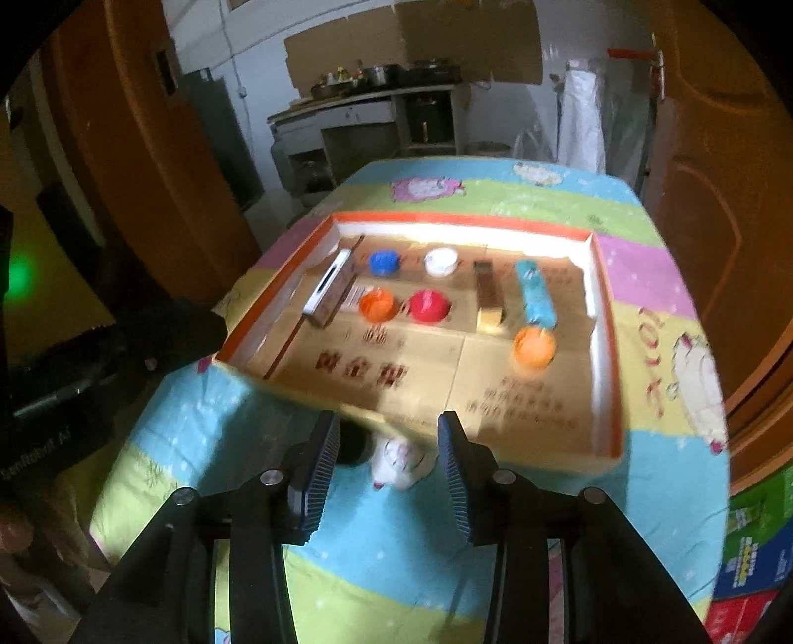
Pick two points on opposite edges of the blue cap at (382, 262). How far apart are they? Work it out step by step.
Real size ≈ 3.0 cm
Edges: (369, 265), (399, 260)
Apparent size = √((399 - 369)² + (265 - 260)²) = 30 px
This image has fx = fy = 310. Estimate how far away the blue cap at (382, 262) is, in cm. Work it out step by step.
Distance = focal length × real size / apparent size = 310 × 3.0 / 30 = 31.0 cm
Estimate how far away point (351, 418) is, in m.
0.188
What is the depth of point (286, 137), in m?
1.615
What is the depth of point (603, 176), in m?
0.413
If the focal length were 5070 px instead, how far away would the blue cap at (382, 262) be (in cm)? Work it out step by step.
Distance = focal length × real size / apparent size = 5070 × 3.0 / 30 = 507.0 cm
